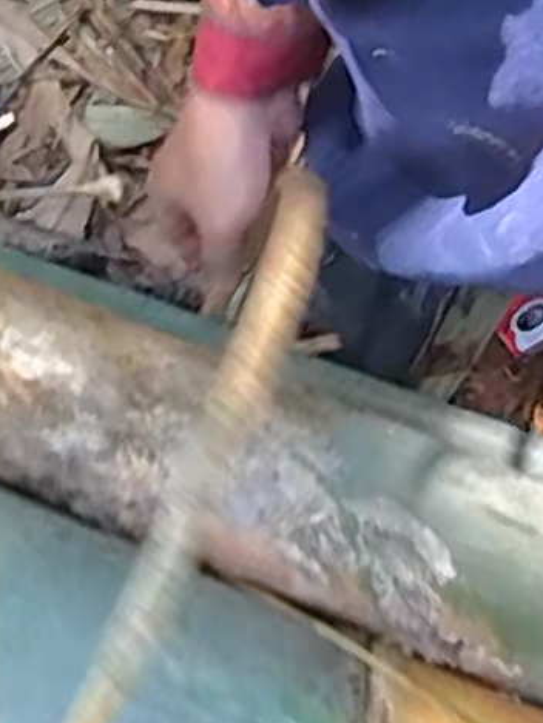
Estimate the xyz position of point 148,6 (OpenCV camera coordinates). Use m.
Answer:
(-0.088, -0.255, 0.676)

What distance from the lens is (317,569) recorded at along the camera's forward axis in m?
0.44

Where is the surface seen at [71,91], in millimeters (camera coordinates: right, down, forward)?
(-139, -187, 661)

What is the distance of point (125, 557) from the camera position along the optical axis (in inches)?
17.44

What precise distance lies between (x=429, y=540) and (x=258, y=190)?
0.20 m

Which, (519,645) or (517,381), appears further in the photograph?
(517,381)

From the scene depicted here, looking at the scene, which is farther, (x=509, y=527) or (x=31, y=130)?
(x=31, y=130)

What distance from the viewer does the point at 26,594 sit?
421 millimetres

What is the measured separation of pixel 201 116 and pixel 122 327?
0.383ft

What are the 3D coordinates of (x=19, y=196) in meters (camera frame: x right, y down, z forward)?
(-0.169, -0.110, 0.644)

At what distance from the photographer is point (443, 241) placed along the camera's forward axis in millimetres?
370

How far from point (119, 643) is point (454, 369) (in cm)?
34.4

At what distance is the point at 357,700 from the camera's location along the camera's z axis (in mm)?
419

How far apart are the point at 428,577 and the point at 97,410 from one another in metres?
0.16

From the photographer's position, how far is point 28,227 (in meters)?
0.62

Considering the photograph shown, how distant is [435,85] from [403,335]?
1.169ft

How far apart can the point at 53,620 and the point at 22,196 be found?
12.56 inches

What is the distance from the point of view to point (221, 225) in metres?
0.53

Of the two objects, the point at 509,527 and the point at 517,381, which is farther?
the point at 517,381

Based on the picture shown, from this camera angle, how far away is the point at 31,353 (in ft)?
1.49

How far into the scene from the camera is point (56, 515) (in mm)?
450
